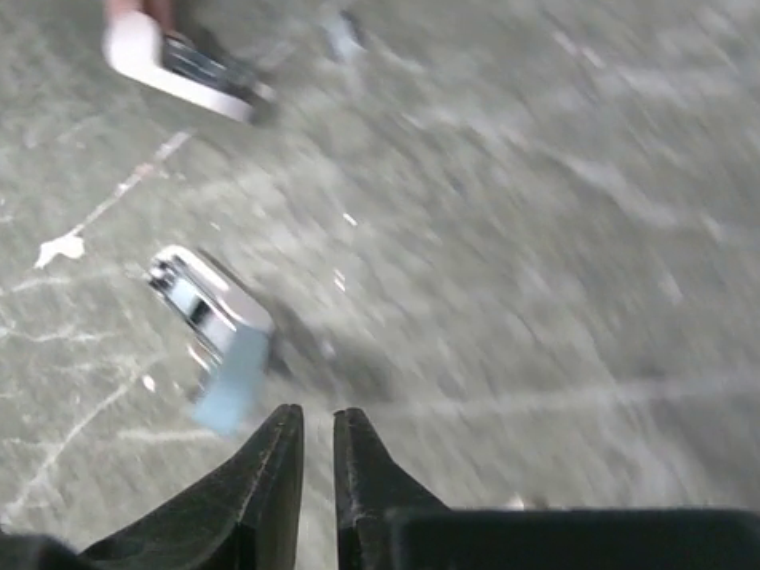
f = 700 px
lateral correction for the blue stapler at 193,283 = Left.
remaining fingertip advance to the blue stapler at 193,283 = 13 centimeters.
